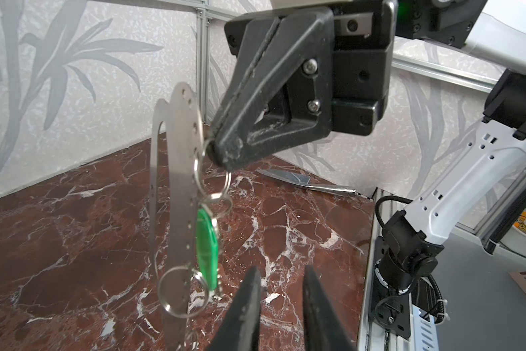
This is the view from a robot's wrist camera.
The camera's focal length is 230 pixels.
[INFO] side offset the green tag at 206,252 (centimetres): 3.2 left
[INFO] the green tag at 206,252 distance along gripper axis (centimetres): 0.7
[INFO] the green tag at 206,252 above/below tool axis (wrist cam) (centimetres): 0.7 up
